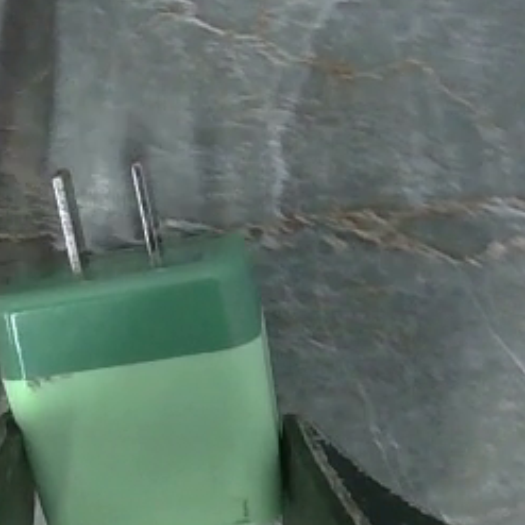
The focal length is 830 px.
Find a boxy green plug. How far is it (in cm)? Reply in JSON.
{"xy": [130, 356], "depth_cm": 12.7}
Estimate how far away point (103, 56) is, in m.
0.143
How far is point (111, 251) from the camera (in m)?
0.149
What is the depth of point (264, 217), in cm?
14.8
